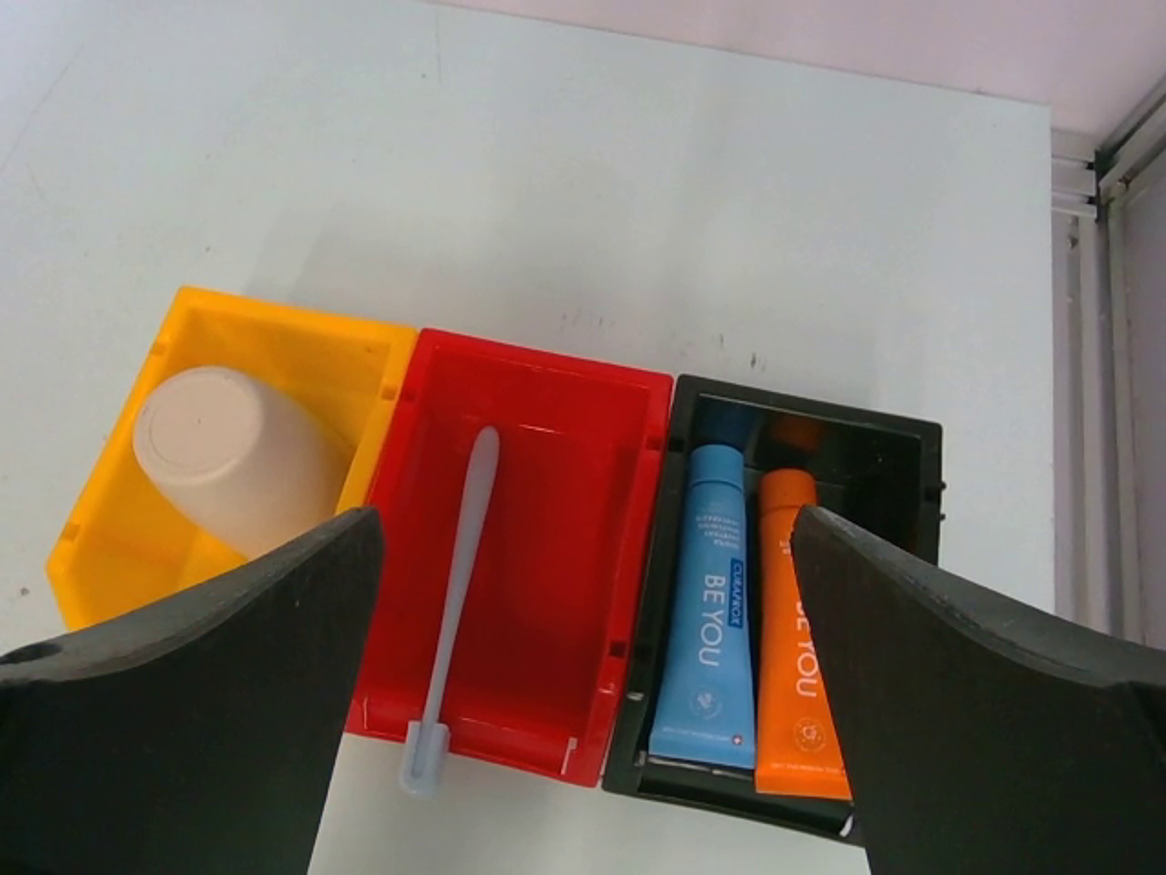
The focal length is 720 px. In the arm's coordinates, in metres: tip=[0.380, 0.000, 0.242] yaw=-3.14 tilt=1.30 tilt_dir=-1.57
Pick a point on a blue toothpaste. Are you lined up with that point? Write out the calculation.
Blue toothpaste: pixel (702, 724)
Where the gripper would land if it went straight down: (586, 658)
Gap right in the picture ~ 0.049 m
Gap up in the picture ~ -0.033 m
Picture right, in the arm's axes = (cos(yaw), sin(yaw)) = (cos(-3.14), sin(-3.14)) = (-1.000, -0.002)
Picture up, in the arm's axes = (-sin(yaw), cos(yaw)) = (0.002, -1.000)
Move = gap right * picture right + gap up * picture up = 0.049 * (-1.000, -0.002) + (-0.033) * (0.002, -1.000) = (-0.049, 0.033) m
Target = tip + move = (0.380, 0.000) + (-0.049, 0.033) = (0.331, 0.033) m
Length of the move = sqrt((-0.049)**2 + 0.033**2) = 0.059 m
Lined up (within 0.02 m)? 0.059 >= 0.02, so no
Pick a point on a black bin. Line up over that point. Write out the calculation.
Black bin: pixel (871, 463)
Where the gripper would land if it went straight down: (586, 658)
Gap right in the picture ~ 0.139 m
Gap up in the picture ~ 0.085 m
Picture right, in the arm's axes = (cos(yaw), sin(yaw)) = (cos(-3.14), sin(-3.14)) = (-1.000, -0.002)
Picture up, in the arm's axes = (-sin(yaw), cos(yaw)) = (0.002, -1.000)
Move = gap right * picture right + gap up * picture up = 0.139 * (-1.000, -0.002) + 0.085 * (0.002, -1.000) = (-0.139, -0.085) m
Target = tip + move = (0.380, 0.000) + (-0.139, -0.085) = (0.241, -0.085) m
Length of the move = sqrt((-0.139)**2 + (-0.085)**2) = 0.163 m
Lined up before moving (within 0.02 m)? 0.163 >= 0.02, so no
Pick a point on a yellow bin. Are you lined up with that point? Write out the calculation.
Yellow bin: pixel (128, 551)
Where the gripper would land if it went straight down: (586, 658)
Gap right in the picture ~ -0.211 m
Gap up in the picture ~ 0.040 m
Picture right, in the arm's axes = (cos(yaw), sin(yaw)) = (cos(-3.14), sin(-3.14)) = (-1.000, -0.002)
Picture up, in the arm's axes = (-sin(yaw), cos(yaw)) = (0.002, -1.000)
Move = gap right * picture right + gap up * picture up = -0.211 * (-1.000, -0.002) + 0.040 * (0.002, -1.000) = (0.211, -0.040) m
Target = tip + move = (0.380, 0.000) + (0.211, -0.040) = (0.591, -0.040) m
Length of the move = sqrt(0.211**2 + (-0.040)**2) = 0.215 m
Lined up (within 0.02 m)? 0.215 >= 0.02, so no
